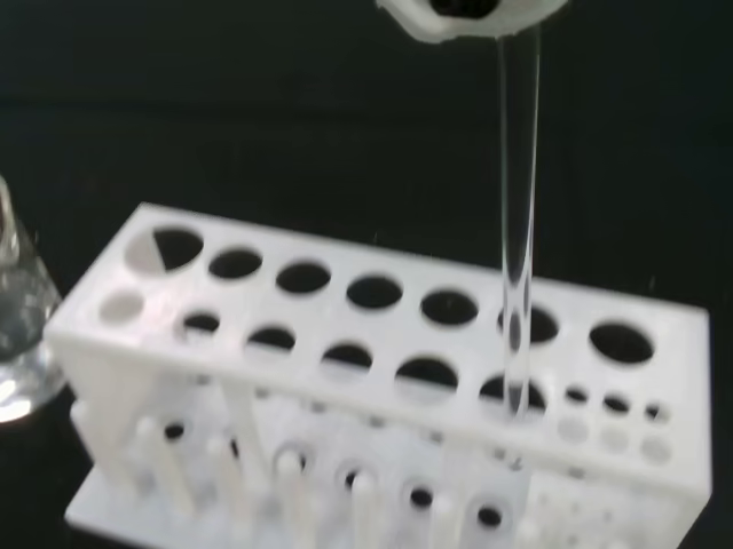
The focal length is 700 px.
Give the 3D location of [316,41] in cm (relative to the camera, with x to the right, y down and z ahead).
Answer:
(-4.3, -18.9, 56.6)

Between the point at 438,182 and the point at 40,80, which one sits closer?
the point at 438,182

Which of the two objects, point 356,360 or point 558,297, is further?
point 356,360

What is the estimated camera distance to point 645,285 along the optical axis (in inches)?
14.80

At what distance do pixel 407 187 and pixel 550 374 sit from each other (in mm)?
230

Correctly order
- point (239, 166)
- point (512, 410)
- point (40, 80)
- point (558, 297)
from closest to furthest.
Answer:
1. point (512, 410)
2. point (558, 297)
3. point (239, 166)
4. point (40, 80)

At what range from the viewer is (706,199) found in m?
0.421

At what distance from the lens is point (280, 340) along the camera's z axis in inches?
13.96

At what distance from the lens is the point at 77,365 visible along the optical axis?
263mm

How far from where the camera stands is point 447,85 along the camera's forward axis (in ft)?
1.699

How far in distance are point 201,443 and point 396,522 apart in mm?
94

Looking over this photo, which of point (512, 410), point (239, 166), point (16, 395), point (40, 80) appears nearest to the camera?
point (512, 410)

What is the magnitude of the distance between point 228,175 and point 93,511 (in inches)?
9.07

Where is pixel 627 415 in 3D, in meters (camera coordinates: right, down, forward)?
(0.080, 0.044, 0.220)

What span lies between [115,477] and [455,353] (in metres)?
0.147

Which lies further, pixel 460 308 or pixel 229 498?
pixel 460 308

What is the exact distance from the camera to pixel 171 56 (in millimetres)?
558

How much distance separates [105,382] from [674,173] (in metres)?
0.351

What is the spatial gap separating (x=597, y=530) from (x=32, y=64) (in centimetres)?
52.5

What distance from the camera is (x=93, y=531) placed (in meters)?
0.291

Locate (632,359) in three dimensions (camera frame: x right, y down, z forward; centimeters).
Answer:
(12.6, 4.1, 33.9)

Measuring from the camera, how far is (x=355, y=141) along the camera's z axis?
474 millimetres

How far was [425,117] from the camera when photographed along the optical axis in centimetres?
49.0
